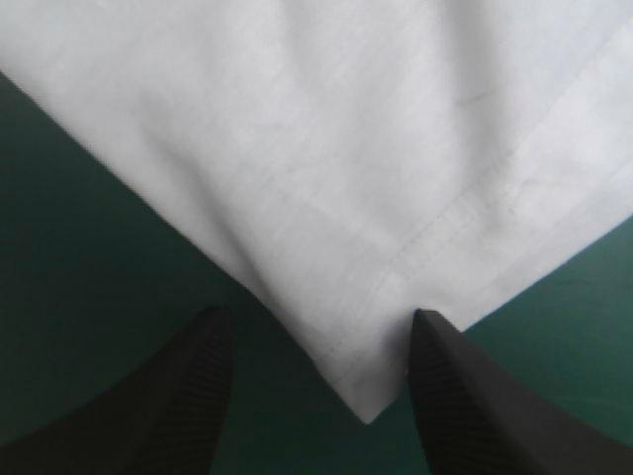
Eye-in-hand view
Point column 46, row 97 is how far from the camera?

4.4 inches

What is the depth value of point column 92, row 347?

5.1 inches

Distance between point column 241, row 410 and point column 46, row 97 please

3.6 inches

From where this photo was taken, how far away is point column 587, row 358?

4.8 inches

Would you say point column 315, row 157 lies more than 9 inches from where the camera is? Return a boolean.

false

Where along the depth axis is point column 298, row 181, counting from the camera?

4.5 inches

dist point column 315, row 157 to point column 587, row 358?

3.3 inches

